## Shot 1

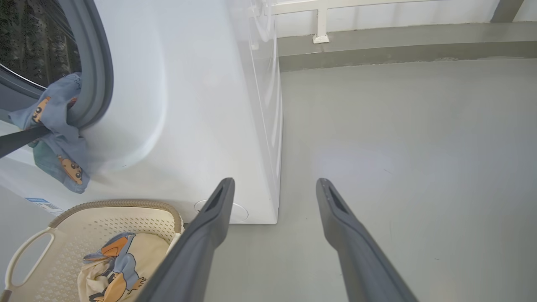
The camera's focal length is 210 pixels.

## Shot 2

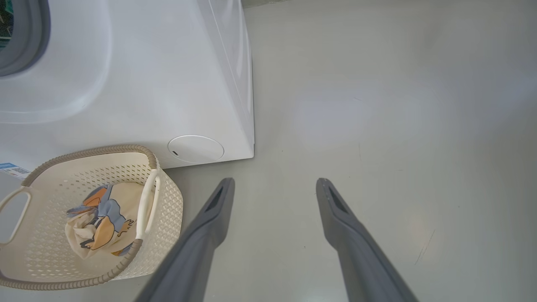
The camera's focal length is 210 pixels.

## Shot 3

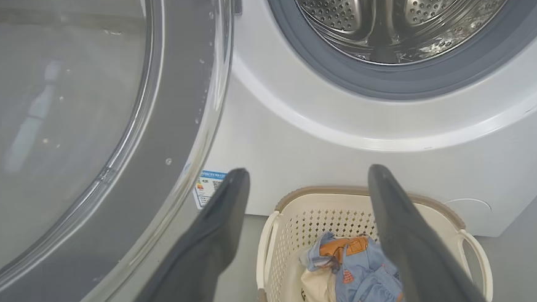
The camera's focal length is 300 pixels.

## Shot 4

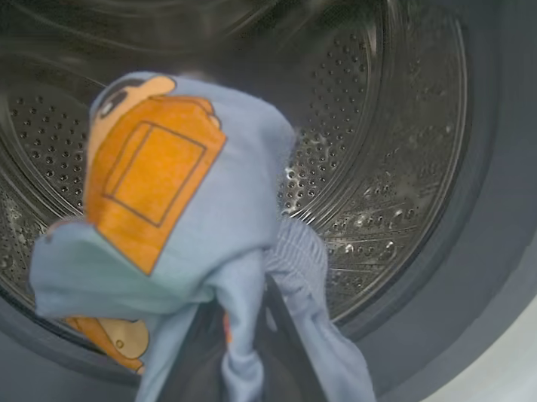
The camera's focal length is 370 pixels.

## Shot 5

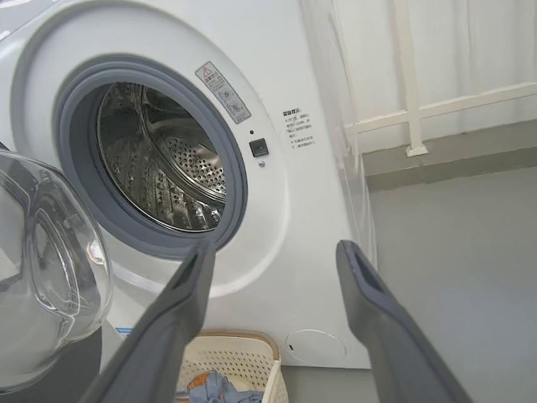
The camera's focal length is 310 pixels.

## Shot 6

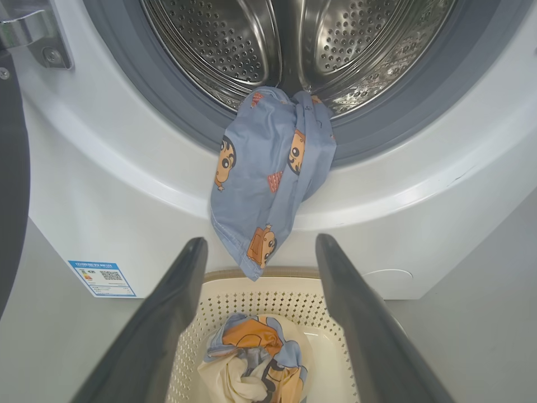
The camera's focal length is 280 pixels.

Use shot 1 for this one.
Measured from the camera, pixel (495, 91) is 661mm away.
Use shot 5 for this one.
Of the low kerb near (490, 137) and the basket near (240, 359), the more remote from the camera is the low kerb.
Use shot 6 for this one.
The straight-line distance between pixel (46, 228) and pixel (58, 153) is 129mm.
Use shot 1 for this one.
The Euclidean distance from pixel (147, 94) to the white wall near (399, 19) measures 1126mm.
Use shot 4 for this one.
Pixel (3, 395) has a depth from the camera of 181mm.
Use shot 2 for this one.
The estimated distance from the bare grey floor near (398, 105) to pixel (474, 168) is 196mm.
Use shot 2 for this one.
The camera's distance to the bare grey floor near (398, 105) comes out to 489mm.
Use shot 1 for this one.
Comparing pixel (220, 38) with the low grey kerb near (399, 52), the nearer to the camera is pixel (220, 38).
